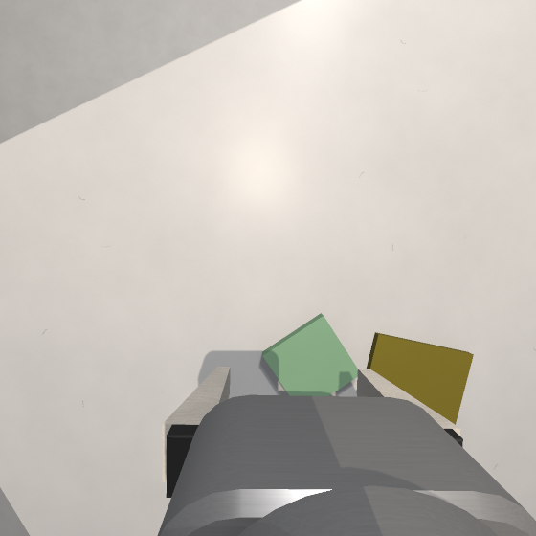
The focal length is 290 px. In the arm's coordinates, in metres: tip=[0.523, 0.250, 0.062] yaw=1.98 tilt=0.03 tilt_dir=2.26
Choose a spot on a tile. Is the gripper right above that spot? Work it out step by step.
Tile: at (311, 360)
Spot straight below the gripper: (285, 354)
Error right in the image: about 0.017 m
Error up in the image: about -0.003 m
Image right, in the arm's axes = (cos(yaw), sin(yaw)) = (cos(1.98), sin(1.98)) = (-0.398, 0.917)
Image up, in the arm's axes = (-sin(yaw), cos(yaw)) = (-0.917, -0.398)
Move = error right * image right + error up * image up = 0.017 * (-0.398, 0.917) + (-0.003) * (-0.917, -0.398) = (-0.004, 0.017) m
New position = tip + move = (0.523, 0.250) + (-0.004, 0.017) = (0.519, 0.267) m
Distance to move = sqrt((-0.004)^2 + 0.017^2) = 0.017 m
Lined up (within 0.02 m)? 0.017 < 0.02, so yes
